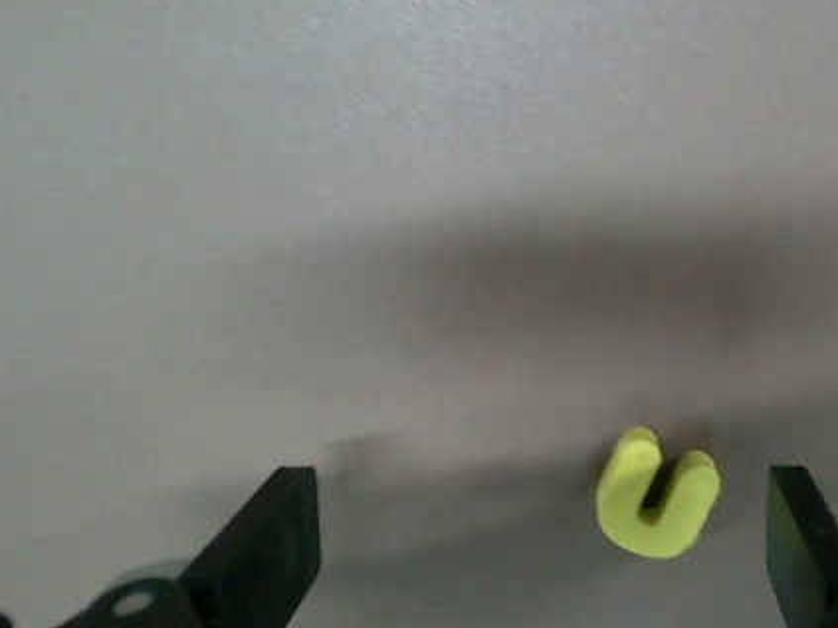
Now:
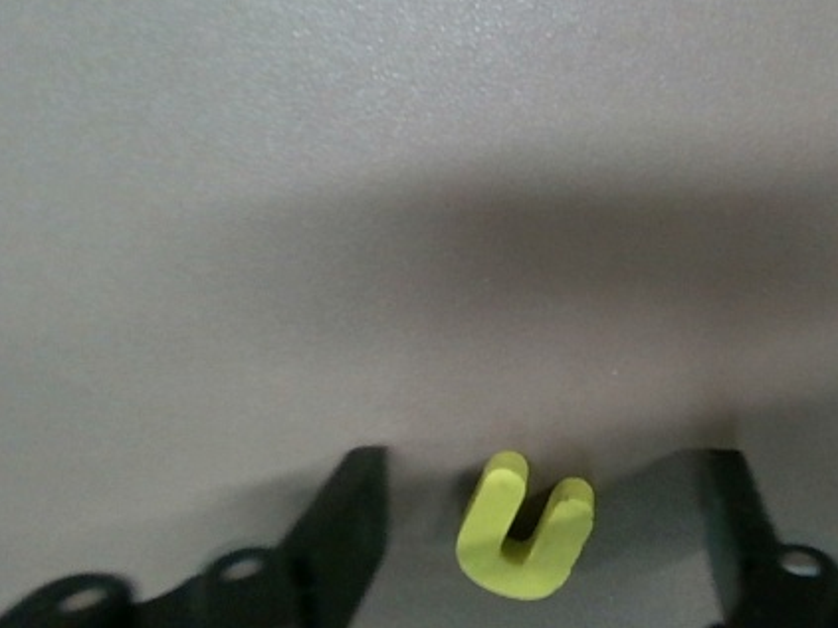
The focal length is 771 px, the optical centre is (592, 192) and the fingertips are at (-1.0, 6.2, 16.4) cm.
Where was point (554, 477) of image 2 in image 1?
[680, 448]
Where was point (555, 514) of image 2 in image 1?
[682, 482]
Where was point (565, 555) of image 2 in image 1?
[694, 519]
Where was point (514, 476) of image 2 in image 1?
[649, 446]
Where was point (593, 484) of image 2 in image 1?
[713, 456]
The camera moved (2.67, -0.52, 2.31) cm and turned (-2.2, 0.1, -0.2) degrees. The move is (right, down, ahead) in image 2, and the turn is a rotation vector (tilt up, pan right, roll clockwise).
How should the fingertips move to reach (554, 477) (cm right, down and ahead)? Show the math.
Match in image 1: (680, 448)
Lens distortion: small
With the camera's turn undone = (680, 448) rotated by (2.2, -0.1, 0.2) degrees = (677, 416)
Shift in x = 677 − 554 = 123 px
Pixels from centre = 677 − 592 = 85 px
Depth = (focal length × move right − pixels from centre × move ahead) ÷ shift = (771 × 2.67 − 85 × 2.31) ÷ 123 = (2058.57 − 196.35) ÷ 123 = 1862.22 ÷ 123 = 15.1 cm
Right of the camera = (x − centre x) × depth ÷ focal length = (554 − 592) × 15.1 ÷ 771 = -0.7 cm
Down from the camera = (y − centre y) × depth ÷ focal length = (477 − 192) × 15.1 ÷ 771 = 5.6 cm
From the fingertips = (right, down, depth) − fingertips = (-0.7, 5.6, 15.1) − (-1.0, 6.2, 16.4) = (0.3, -0.6, -1.3) cm
Between the fingers? yes
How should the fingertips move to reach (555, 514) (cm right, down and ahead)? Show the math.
Match in image 1: (682, 482)
Lens distortion: small
With the camera's turn undone = (682, 482) rotated by (2.2, -0.1, 0.2) degrees = (678, 449)
Shift in x = 678 − 555 = 123 px
Pixels from centre = 678 − 592 = 86 px
Depth = (focal length × move right − pixels from centre × move ahead) ÷ shift = (771 × 2.67 − 86 × 2.31) ÷ 123 = (2058.57 − 198.66) ÷ 123 = 1859.91 ÷ 123 = 15.1 cm
Right of the camera = (x − centre x) × depth ÷ focal length = (555 − 592) × 15.1 ÷ 771 = -0.7 cm
Down from the camera = (y − centre y) × depth ÷ focal length = (514 − 192) × 15.1 ÷ 771 = 6.3 cm
From the fingertips = (right, down, depth) − fingertips = (-0.7, 6.3, 15.1) − (-1.0, 6.2, 16.4) = (0.3, 0.1, -1.3) cm
Between the fingers? yes
